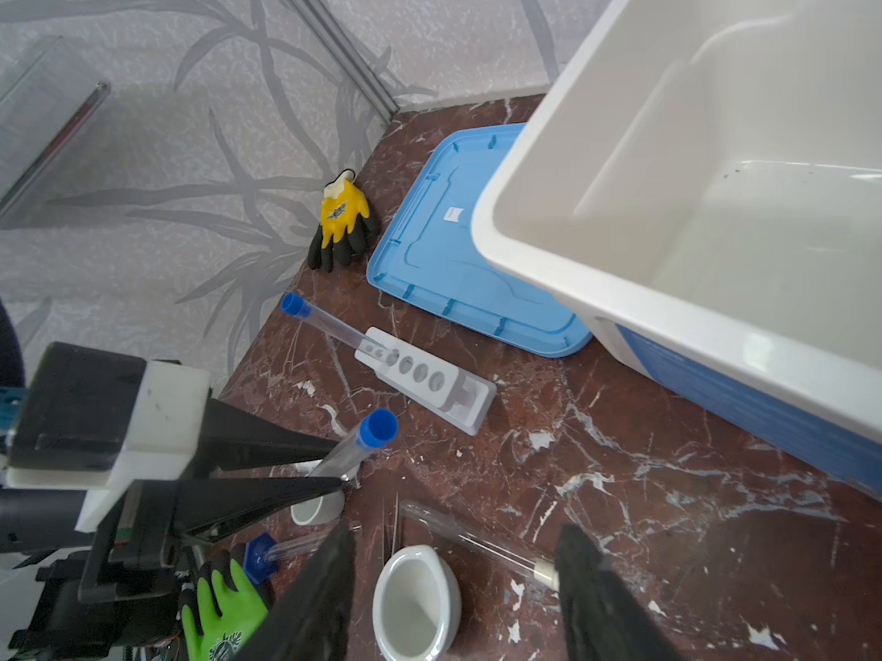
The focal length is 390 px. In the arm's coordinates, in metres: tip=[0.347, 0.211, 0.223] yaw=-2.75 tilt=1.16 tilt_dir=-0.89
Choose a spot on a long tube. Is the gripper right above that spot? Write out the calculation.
Long tube: at (295, 306)
Spot straight below the gripper: (635, 579)
Offset right in the picture: about -0.169 m
Offset up in the picture: about 0.167 m
Picture right, in the arm's axes = (cos(yaw), sin(yaw)) = (cos(-2.75), sin(-2.75)) = (-0.924, -0.382)
Picture up, in the arm's axes = (-sin(yaw), cos(yaw)) = (0.382, -0.924)
Move = offset right * picture right + offset up * picture up = -0.169 * (-0.924, -0.382) + 0.167 * (0.382, -0.924) = (0.220, -0.090) m
Goal = tip + move = (0.347, 0.211) + (0.220, -0.090) = (0.567, 0.121) m
Length of the move = sqrt(0.220^2 + (-0.090)^2) = 0.238 m
Lined up (within 0.02 m)? 0.238 >= 0.02, so no
